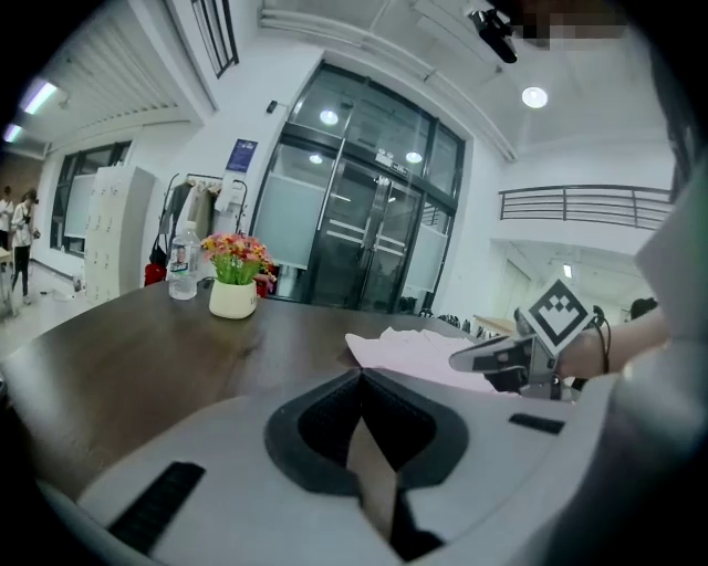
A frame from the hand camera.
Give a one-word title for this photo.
Workspace

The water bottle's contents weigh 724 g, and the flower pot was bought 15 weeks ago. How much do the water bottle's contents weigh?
724 g

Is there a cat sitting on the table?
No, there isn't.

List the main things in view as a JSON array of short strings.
["table", "potted flowers", "plastic bottle", "pink cloth", "gripper with a black and white marker", "glass doors", "white lockers", "clothes rack", "railing", "ceiling lights", "people"]

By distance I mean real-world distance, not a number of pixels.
What distance is there between pixel (363,231) and pixel (426,282)?
169 cm

Compared with pixel (345,252), is the garment at (404,349) closer to the camera?
yep

